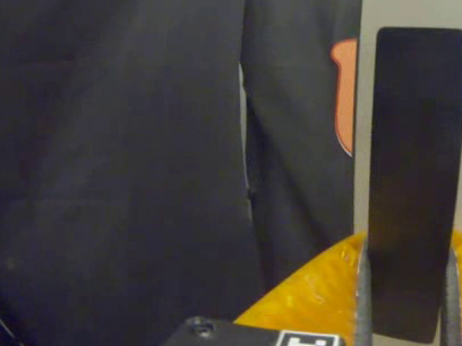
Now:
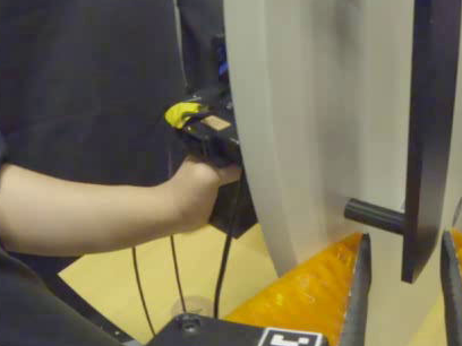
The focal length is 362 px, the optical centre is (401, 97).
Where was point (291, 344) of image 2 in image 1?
on the gripper
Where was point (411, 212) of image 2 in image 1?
moved
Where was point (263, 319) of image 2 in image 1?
on the gripper
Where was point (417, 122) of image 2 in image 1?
moved
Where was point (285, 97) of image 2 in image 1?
moved
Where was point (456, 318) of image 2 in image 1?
on the gripper
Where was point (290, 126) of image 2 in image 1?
moved
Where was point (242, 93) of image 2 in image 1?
moved
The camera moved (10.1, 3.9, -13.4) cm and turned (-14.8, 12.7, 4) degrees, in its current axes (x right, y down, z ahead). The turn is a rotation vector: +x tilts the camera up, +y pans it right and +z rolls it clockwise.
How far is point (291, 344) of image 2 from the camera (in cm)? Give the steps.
In image 1: it moves with the camera, so can't triangulate
Estimated depth ≈ 5.9 cm
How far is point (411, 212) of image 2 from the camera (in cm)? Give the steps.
In image 1: it moved, so can't triangulate
Estimated depth ≈ 11.8 cm
